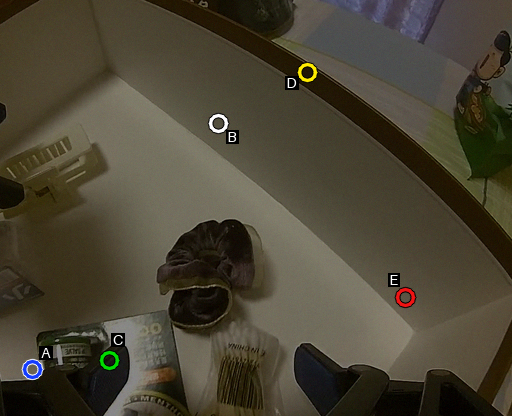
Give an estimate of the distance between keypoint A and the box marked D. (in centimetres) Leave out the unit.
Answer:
23
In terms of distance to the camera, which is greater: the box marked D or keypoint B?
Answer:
keypoint B
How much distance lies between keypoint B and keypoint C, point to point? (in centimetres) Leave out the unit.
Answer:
18
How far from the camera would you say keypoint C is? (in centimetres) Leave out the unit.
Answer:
10
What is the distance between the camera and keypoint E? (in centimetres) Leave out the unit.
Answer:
21
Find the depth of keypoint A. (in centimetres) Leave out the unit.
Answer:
18
